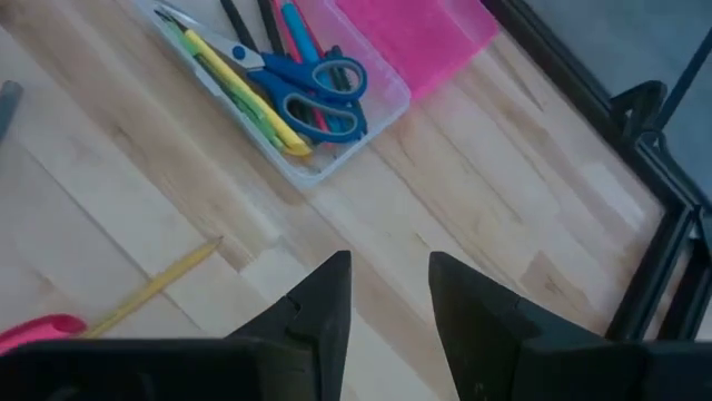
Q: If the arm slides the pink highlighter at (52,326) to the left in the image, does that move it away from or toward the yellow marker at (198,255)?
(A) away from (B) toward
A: (A)
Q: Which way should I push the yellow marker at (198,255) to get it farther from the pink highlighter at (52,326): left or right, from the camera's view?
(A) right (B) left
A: (A)
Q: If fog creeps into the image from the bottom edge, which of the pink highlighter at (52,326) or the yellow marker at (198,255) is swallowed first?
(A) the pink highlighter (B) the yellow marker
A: (A)
